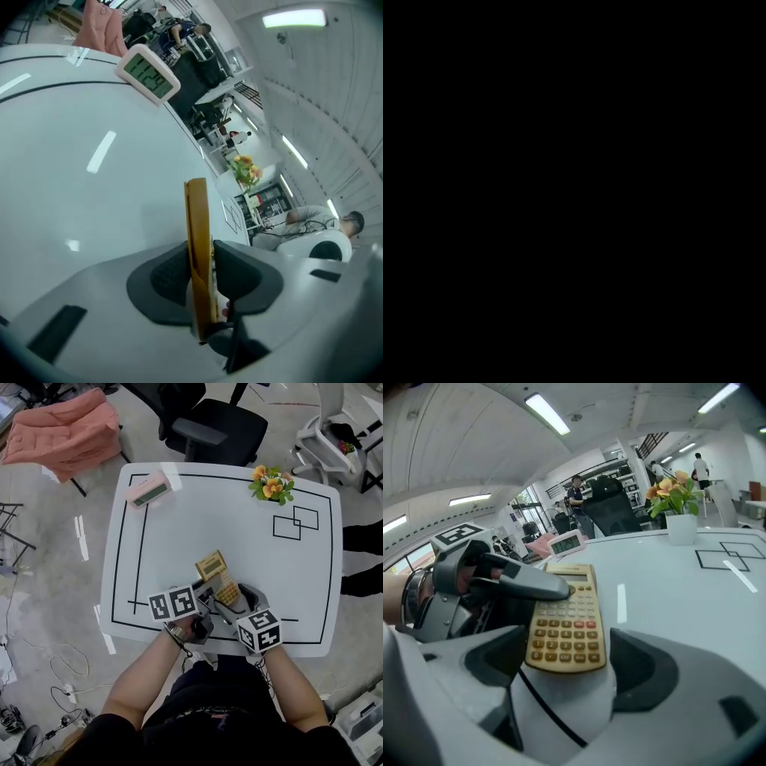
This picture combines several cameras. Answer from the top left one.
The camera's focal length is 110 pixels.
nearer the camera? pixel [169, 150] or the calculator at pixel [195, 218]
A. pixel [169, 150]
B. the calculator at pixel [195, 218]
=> B.
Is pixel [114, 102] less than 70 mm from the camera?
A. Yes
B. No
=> B.
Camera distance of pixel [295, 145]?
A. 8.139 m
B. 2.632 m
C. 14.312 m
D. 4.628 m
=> B.
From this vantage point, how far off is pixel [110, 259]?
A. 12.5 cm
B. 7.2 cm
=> B.
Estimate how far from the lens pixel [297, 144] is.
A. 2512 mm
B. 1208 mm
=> A.
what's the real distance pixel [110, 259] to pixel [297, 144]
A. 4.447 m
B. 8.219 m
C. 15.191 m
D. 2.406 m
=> A.
